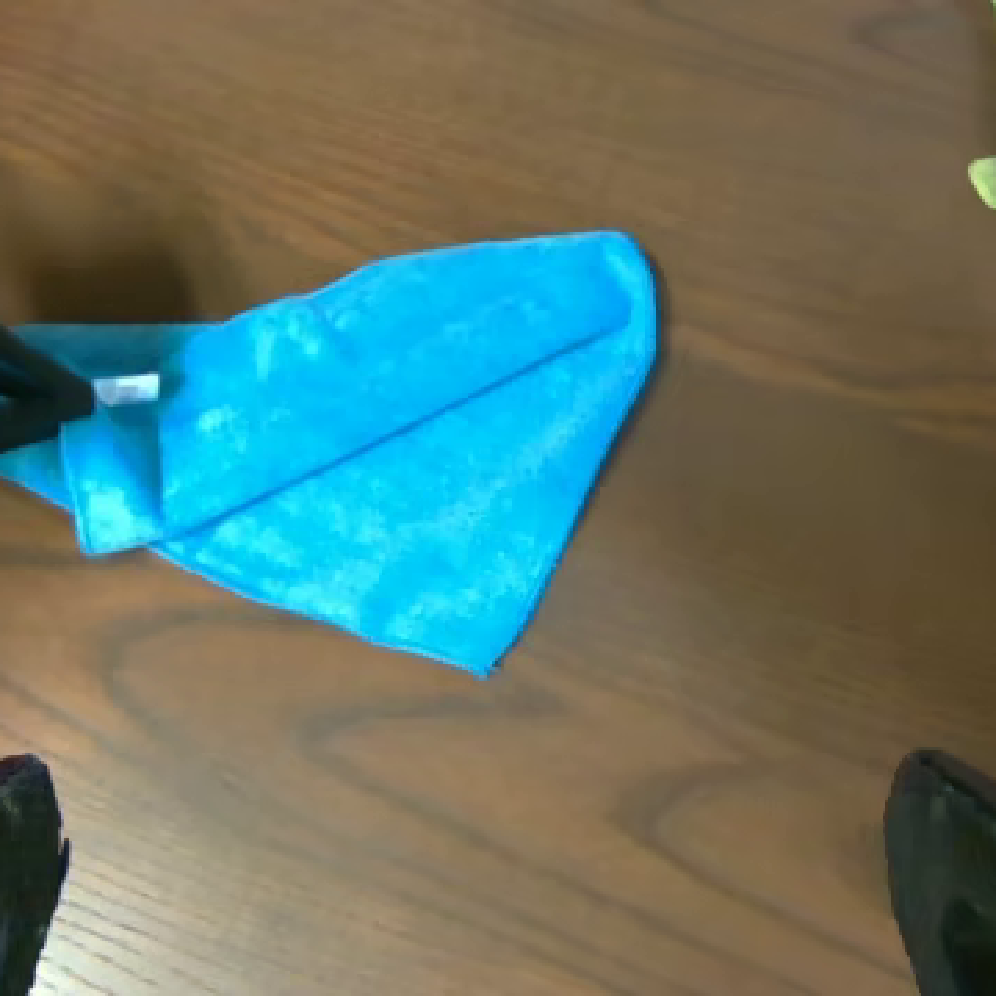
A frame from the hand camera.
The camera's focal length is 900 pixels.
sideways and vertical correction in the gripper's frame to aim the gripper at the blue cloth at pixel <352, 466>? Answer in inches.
Left: 2.0 in, down: 3.5 in.

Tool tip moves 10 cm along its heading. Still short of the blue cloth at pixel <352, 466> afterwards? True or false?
True.

